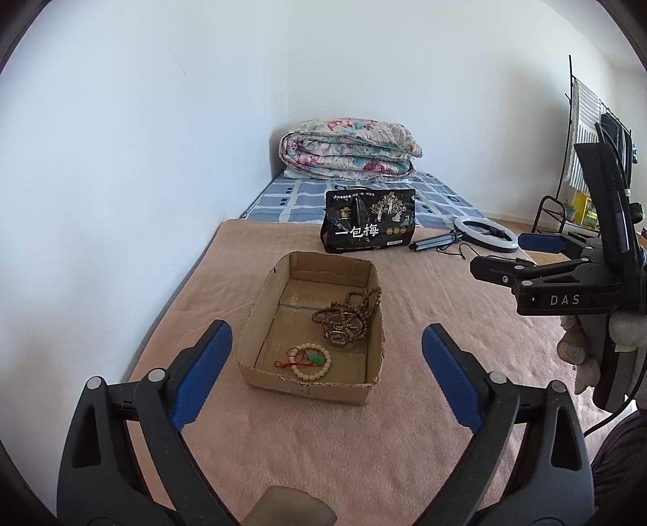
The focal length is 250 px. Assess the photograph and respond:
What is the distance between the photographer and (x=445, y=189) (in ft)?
4.202

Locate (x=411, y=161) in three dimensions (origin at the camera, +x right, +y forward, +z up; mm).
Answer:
(465, 1208, 497)

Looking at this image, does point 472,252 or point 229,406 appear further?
point 472,252

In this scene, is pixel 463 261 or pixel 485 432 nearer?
pixel 485 432

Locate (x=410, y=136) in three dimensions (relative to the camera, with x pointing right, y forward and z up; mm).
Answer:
(440, 1126, 605)

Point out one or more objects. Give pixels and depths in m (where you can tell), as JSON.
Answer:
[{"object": "black snack bag", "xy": [368, 227], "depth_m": 0.594}, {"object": "cardboard box", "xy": [311, 382]}, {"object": "pink blanket", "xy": [344, 437], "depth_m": 0.237}]

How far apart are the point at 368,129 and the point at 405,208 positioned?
2.407ft

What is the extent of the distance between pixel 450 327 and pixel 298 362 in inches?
10.60

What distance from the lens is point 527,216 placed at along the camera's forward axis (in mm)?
1782

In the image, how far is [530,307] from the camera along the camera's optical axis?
10.5 cm

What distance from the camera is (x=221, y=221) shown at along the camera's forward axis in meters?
0.688

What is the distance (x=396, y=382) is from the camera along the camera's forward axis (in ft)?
0.996

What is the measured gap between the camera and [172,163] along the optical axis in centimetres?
41.2

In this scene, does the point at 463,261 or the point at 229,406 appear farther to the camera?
the point at 463,261

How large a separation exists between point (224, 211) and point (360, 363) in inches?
23.07

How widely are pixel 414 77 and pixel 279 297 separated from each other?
1.744 m

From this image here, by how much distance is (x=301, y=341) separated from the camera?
0.362 meters

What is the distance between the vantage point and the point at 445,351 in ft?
0.286
